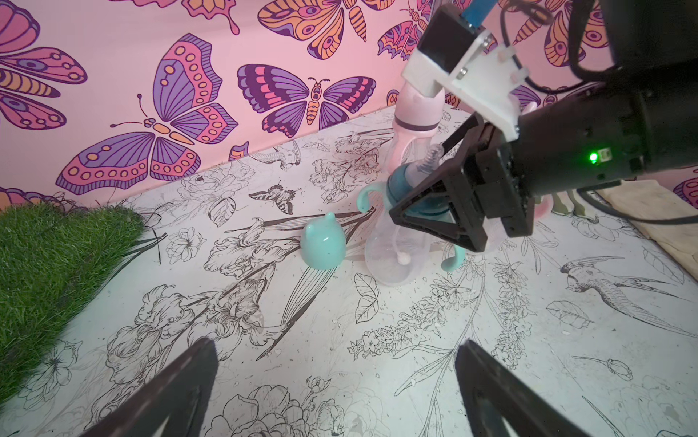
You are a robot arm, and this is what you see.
estimated depth of the teal eared cap at 322,245: 32.6 cm
distance from camera to the spot at 583,135: 14.6 cm
proximity winner the spot at 115,322 vs the spot at 47,138: the spot at 115,322
est. distance the teal eared cap at 322,245 to the capped pink bottle at 416,113: 21.6 cm
farther of the spot at 184,332 and the capped pink bottle at 416,113: the capped pink bottle at 416,113
distance camera to the spot at 567,336: 28.7 cm
